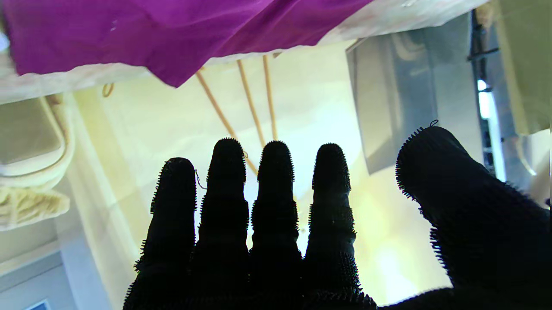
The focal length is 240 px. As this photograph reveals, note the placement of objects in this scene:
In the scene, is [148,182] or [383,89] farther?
[383,89]

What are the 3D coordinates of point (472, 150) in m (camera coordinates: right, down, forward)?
(0.786, -0.032, 0.920)

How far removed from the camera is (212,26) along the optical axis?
26.1 centimetres

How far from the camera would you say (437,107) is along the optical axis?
0.821m

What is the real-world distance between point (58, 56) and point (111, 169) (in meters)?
0.230

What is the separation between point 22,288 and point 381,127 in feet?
2.770

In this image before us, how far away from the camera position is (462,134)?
2.914 feet

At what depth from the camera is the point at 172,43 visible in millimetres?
288

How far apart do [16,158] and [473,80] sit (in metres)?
1.310

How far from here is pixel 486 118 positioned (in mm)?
941

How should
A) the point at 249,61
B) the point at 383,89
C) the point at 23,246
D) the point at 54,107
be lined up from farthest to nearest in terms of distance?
the point at 383,89 → the point at 249,61 → the point at 54,107 → the point at 23,246

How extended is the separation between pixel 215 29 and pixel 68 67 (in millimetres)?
183

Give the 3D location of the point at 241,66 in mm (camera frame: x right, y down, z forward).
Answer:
(-71, -209, 536)

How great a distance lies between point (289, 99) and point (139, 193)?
0.390 meters

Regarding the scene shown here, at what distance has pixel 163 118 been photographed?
1.561 ft

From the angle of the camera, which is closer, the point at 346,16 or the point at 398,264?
the point at 346,16

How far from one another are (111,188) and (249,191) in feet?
0.891

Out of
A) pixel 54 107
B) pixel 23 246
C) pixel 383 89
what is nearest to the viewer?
pixel 23 246

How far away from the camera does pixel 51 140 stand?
1.276 feet

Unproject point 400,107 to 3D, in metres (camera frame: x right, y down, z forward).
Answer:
(0.406, -0.160, 0.746)

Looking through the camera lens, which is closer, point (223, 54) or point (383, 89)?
point (223, 54)

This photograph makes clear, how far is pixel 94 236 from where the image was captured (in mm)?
381

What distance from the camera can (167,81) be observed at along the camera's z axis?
0.348 metres
